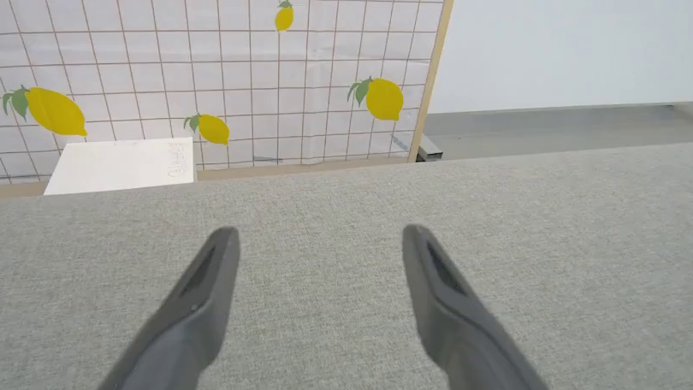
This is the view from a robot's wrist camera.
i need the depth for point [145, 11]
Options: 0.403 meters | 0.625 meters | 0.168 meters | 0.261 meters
0.625 meters
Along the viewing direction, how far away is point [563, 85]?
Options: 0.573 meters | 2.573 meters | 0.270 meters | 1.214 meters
1.214 meters
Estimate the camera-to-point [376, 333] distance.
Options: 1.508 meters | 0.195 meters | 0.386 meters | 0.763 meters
0.195 meters
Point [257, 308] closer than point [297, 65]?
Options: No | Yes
Yes
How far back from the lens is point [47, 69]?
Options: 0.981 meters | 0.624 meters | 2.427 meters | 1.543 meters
0.624 meters
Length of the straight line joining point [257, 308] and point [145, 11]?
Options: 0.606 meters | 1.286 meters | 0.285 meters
0.606 meters
